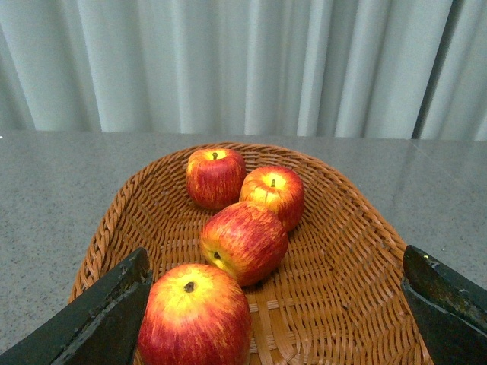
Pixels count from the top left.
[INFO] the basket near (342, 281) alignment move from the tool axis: right: 3.1 inches, down: 5.3 inches
